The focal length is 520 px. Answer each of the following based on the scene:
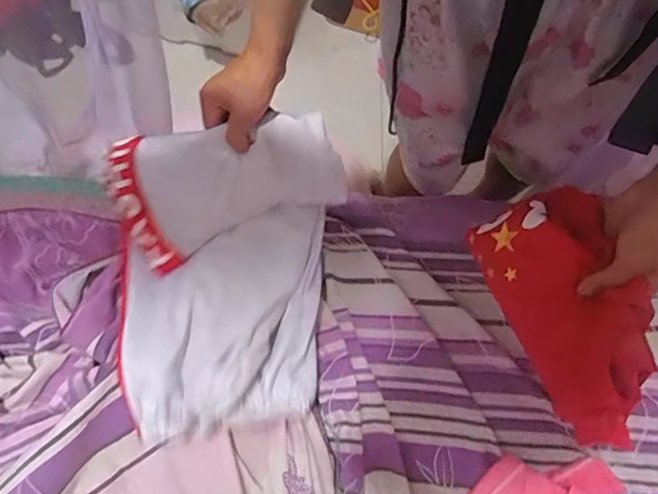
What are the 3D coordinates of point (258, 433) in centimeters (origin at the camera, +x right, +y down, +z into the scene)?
(-7.7, 20.2, 56.6)

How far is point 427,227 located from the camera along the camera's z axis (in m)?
0.736

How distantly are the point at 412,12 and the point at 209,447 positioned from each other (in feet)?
1.676

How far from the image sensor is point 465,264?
649 mm

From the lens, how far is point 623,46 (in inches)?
20.43

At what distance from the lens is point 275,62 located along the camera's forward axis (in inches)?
19.56

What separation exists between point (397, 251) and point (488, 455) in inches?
9.89

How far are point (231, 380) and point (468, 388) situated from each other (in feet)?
0.871

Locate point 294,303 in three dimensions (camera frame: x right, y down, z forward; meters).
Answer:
(-0.038, 0.062, 0.579)

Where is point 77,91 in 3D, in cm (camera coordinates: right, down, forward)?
(-67.3, -41.4, 137.9)

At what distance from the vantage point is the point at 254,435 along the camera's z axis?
1.859 ft

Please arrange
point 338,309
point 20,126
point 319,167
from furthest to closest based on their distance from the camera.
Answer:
1. point 20,126
2. point 338,309
3. point 319,167

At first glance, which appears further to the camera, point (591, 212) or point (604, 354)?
point (591, 212)

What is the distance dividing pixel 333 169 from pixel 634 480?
46.6 centimetres

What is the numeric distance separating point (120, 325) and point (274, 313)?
17.2 cm

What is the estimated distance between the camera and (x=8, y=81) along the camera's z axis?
52.77 inches

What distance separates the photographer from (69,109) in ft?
4.499

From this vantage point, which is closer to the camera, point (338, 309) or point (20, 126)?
point (338, 309)

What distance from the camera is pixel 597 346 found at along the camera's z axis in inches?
18.26

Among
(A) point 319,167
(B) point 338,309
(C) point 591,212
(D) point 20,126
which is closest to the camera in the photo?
(C) point 591,212

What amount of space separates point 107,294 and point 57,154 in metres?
0.960

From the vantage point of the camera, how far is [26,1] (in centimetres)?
129.5
